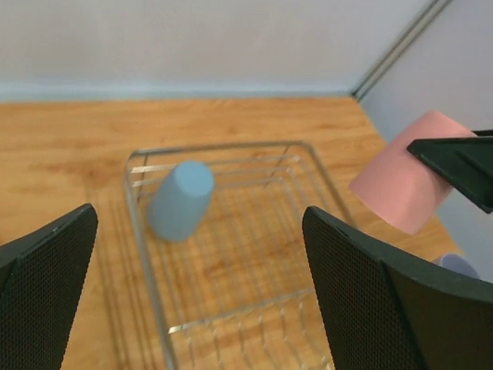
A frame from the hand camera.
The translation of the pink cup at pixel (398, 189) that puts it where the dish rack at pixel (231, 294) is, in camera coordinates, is 135 mm left, 163 mm down and 193 mm forward.
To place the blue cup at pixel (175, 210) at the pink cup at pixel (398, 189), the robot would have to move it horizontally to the right in the image.
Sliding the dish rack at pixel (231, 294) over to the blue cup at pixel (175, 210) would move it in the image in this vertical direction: up.
